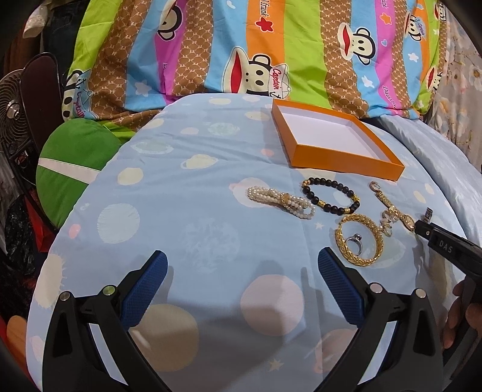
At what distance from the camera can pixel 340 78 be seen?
1.563 feet

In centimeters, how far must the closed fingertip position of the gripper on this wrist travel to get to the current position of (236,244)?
1.8

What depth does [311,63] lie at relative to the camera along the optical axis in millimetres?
462

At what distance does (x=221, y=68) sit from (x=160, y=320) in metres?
0.606

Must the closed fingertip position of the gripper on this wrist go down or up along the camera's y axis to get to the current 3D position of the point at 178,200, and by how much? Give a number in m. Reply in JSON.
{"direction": "up", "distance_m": 0.031}

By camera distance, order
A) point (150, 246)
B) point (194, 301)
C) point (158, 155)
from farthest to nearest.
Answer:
point (158, 155)
point (150, 246)
point (194, 301)

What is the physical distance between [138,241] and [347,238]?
192 millimetres

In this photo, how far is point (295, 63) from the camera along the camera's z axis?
467mm

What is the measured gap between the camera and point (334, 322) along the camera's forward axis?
0.331 feet

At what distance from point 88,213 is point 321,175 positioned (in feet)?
0.911

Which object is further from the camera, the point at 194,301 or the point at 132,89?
the point at 132,89

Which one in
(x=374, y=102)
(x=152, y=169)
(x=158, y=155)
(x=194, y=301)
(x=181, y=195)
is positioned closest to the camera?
(x=194, y=301)

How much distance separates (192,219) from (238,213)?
0.137 feet

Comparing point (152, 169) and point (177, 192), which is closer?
point (177, 192)

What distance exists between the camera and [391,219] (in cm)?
17.4

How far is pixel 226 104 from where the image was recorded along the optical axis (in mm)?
378

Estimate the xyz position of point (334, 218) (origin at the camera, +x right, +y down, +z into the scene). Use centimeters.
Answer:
(9.6, 2.3, 17.3)

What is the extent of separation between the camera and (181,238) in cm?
14.7

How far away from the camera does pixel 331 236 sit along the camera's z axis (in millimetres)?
157

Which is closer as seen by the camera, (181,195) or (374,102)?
(181,195)

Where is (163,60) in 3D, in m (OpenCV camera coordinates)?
(-0.261, -0.459, 0.462)

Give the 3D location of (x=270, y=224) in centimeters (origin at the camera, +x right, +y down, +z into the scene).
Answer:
(2.7, 2.5, 16.4)

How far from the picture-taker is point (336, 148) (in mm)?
278

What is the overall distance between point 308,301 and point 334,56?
0.742 meters

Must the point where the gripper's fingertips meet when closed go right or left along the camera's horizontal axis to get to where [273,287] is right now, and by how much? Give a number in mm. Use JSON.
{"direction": "right", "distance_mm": 25}

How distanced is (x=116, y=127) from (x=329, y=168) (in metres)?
0.549

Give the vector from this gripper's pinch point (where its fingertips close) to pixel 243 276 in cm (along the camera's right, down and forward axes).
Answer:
(0.2, 2.5, -0.2)
